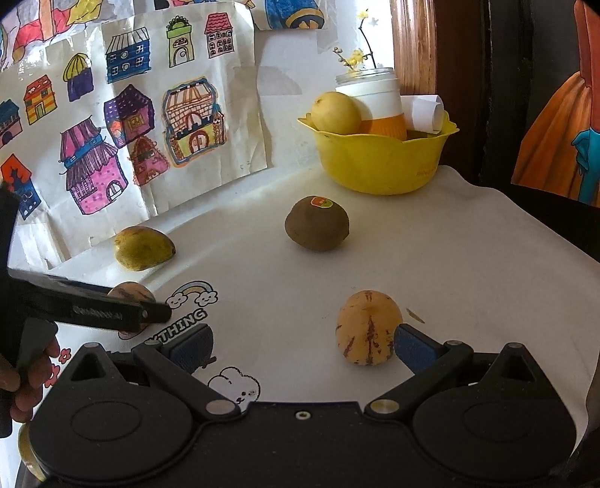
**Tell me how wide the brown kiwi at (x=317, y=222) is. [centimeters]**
~6.1 centimeters

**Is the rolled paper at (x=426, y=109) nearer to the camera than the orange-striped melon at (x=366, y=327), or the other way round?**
the orange-striped melon

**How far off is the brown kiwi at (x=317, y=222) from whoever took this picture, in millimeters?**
~268 millimeters

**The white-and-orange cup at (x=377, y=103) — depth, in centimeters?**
~28.7 centimeters

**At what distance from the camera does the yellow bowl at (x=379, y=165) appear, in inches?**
~11.9 inches

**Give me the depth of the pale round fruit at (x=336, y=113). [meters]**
~0.271 meters

